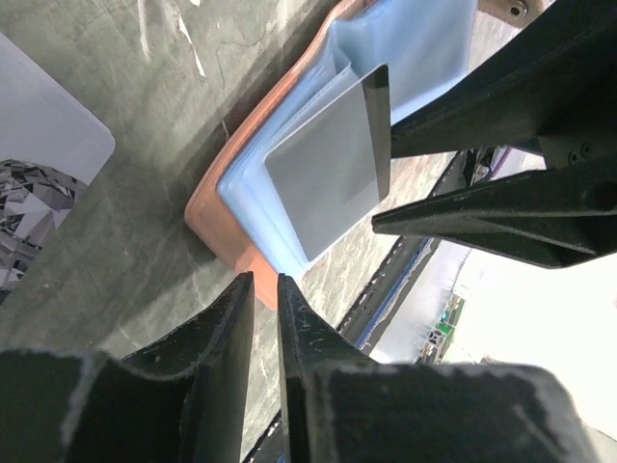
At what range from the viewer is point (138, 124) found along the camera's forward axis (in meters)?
0.106

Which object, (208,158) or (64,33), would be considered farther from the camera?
(208,158)

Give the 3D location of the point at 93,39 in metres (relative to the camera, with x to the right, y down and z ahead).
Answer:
(-0.047, -0.042, 0.088)

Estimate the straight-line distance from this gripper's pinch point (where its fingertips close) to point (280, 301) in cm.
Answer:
3.6

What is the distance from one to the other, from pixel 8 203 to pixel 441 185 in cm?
36.6

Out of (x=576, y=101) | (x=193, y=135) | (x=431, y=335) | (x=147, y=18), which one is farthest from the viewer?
(x=431, y=335)

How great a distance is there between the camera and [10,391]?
30 mm

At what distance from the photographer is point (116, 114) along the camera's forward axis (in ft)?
0.327

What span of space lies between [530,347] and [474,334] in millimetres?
297

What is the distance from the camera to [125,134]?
0.104 metres

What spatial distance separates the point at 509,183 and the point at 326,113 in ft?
0.212

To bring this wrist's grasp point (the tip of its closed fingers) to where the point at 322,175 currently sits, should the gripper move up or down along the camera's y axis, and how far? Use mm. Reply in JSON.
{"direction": "up", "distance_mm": 40}

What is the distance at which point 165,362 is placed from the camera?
7.0 cm

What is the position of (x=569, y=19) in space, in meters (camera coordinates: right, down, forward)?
(0.080, -0.065, 0.133)

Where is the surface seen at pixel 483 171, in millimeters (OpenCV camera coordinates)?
(195, -68, 479)

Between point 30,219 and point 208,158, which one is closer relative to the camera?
point 30,219

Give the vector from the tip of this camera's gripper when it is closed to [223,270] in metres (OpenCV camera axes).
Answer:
(-0.019, -0.003, 0.016)

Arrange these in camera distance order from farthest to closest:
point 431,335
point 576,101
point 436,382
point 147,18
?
point 431,335 → point 576,101 → point 147,18 → point 436,382

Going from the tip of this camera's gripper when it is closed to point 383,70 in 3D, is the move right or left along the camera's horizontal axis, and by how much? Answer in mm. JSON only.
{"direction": "right", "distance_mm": 41}

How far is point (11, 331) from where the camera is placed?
0.099 m

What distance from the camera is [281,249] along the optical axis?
0.170m

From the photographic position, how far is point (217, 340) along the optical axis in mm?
84

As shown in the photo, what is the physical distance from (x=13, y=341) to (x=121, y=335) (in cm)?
3.5

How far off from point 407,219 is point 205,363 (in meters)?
0.111

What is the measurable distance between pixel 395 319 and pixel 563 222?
328 mm

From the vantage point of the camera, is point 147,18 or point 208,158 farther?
point 208,158

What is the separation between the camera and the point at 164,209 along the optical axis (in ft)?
0.412
